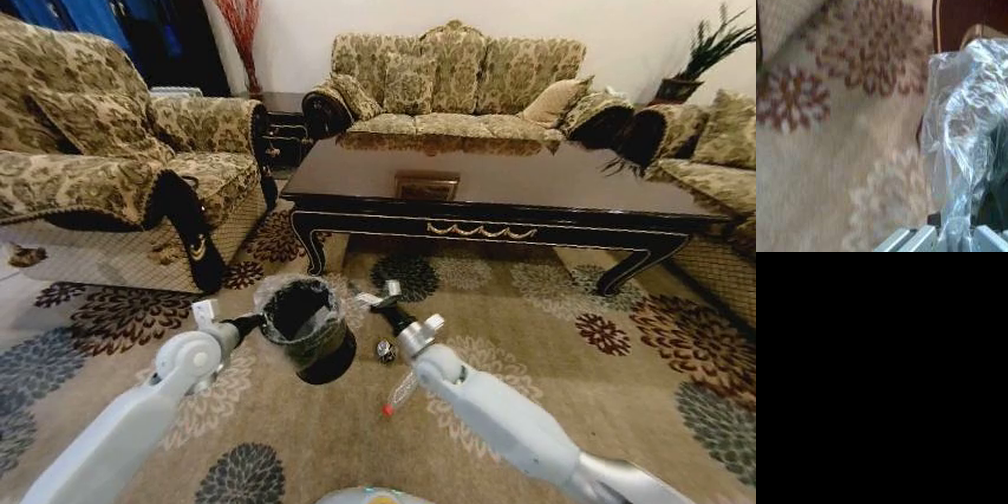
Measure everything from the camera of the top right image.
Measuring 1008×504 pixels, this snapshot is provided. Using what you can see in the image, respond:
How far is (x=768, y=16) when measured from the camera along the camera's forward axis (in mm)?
820

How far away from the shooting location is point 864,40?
1.103 meters

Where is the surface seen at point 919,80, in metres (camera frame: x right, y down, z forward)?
(0.133, -0.121, 1.026)

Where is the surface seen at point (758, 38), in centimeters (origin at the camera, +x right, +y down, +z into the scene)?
(-30.2, -16.5, 80.0)

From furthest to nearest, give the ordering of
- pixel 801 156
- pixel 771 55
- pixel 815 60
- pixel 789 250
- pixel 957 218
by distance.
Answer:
1. pixel 815 60
2. pixel 771 55
3. pixel 801 156
4. pixel 789 250
5. pixel 957 218

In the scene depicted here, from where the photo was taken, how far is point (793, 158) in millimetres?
757

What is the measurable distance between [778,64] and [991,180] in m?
0.851

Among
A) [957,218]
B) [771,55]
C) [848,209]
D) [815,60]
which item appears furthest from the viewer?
[815,60]

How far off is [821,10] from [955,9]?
0.665 meters

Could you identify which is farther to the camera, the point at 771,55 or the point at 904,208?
the point at 771,55

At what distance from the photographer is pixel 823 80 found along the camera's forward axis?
0.936 m

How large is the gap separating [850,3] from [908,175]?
0.688 metres

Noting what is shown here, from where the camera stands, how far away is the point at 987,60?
0.191 metres

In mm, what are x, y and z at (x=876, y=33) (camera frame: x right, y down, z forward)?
(-16, -268, 1145)

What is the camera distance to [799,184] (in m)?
0.717

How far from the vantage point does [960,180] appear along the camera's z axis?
15.6cm

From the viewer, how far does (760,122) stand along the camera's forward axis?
80.6 cm

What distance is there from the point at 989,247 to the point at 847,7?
115.1 centimetres

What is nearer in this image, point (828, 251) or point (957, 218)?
point (957, 218)

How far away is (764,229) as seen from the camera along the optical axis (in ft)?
2.114

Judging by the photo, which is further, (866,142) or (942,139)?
(866,142)

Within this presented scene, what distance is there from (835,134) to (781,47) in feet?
1.053

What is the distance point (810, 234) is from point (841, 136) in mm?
229
